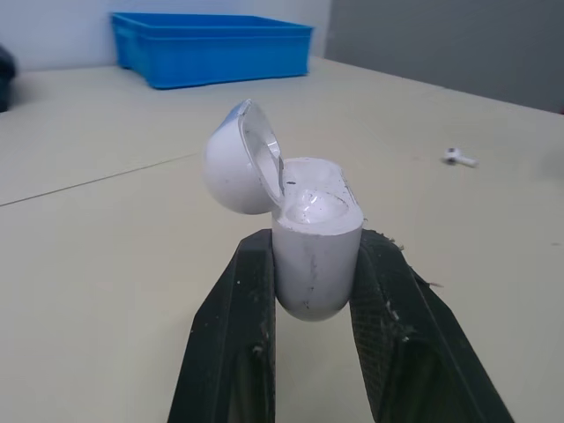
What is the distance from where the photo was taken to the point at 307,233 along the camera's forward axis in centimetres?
7.1

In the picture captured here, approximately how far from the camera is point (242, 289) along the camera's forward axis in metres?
0.067

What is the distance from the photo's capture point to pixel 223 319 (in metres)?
0.063

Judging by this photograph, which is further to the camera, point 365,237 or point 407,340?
point 365,237

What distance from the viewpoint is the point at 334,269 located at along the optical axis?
0.245 ft

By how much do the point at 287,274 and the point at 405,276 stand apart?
0.025m

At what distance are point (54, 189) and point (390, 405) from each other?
28.0 centimetres

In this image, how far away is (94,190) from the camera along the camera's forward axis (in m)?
0.264

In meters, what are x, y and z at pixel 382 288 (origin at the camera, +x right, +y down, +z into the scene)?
(0.019, 0.015, 0.066)

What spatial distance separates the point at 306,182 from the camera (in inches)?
3.40

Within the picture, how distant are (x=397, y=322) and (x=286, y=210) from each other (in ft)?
0.105

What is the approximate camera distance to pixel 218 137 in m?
0.072

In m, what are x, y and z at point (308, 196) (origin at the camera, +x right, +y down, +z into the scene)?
(0.006, -0.004, 0.081)

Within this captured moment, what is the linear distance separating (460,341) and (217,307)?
4.4cm

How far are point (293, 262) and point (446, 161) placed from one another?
323 millimetres

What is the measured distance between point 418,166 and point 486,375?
0.300 metres

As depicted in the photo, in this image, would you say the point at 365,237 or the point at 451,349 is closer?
the point at 451,349

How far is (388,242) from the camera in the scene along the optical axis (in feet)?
0.259

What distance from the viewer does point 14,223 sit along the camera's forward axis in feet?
0.731

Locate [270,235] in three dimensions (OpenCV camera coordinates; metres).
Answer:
(-0.003, 0.006, 0.085)
